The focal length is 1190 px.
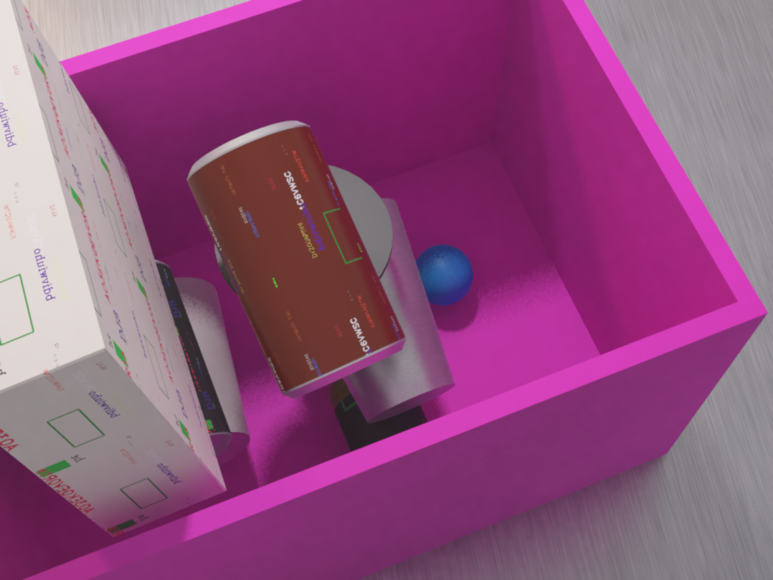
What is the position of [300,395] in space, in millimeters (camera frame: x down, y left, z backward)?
(50, 41, -562)

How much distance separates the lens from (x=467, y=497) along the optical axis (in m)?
0.641

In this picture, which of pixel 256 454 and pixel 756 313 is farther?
pixel 256 454

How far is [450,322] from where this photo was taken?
78.6 centimetres

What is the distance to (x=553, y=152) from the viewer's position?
2.376 ft

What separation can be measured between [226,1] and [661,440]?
0.461 metres

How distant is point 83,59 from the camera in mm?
611

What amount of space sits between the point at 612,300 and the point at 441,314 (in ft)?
0.403

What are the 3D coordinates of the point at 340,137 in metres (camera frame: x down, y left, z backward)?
(-0.097, 0.030, -0.761)

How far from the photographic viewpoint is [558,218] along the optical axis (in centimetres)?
75.9

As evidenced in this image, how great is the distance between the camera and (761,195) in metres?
0.829

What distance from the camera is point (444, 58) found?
0.728 m

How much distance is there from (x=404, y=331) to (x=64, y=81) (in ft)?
0.736

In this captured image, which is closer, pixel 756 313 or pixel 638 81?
pixel 756 313

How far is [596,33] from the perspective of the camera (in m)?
0.618

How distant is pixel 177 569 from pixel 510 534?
0.839 feet

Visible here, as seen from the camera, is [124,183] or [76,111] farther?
[124,183]
